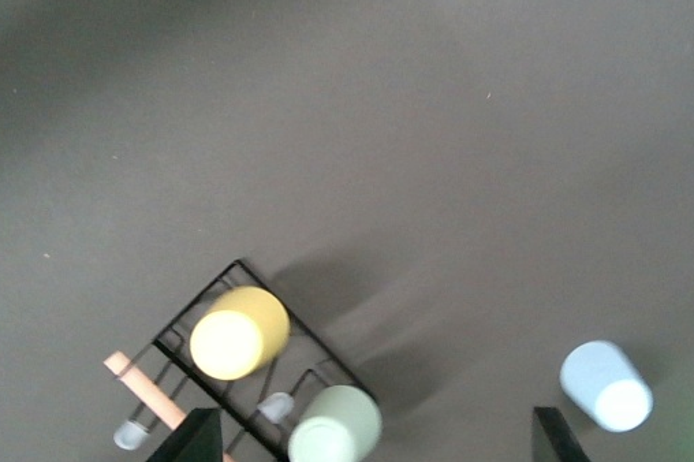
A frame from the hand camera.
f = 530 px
Would the yellow cup at pixel column 241, row 332 have a smaller row number than the mint cup at pixel column 338, row 429 in an image array where row 0 is the top?
Answer: Yes.
If the yellow cup at pixel column 241, row 332 were slid straight up to the top edge of the photo, would it still be in the left half?
Answer: Yes.
